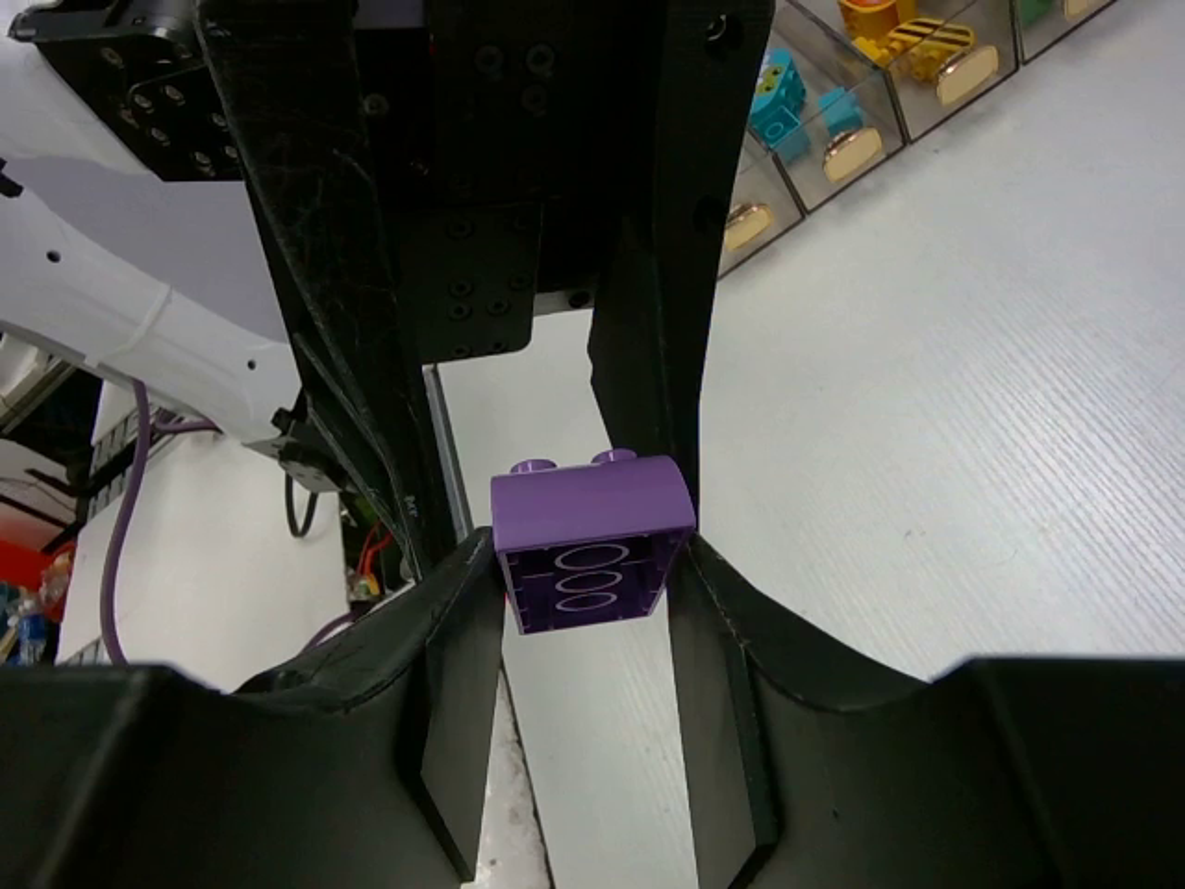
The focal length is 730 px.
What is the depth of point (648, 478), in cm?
12.0
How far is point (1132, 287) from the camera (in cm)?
36.8
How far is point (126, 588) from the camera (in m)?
0.82
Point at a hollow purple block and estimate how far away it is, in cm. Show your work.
Pixel: (589, 538)
Opposite edges: (497, 551), (695, 523)
Size in pixels = √((695 − 497)² + (551 − 523)²) = 200 px
Actual size ≈ 3.2 cm
Distance = focal length × actual size ÷ size in pixels = 730 × 3.2 ÷ 200 = 11.7 cm
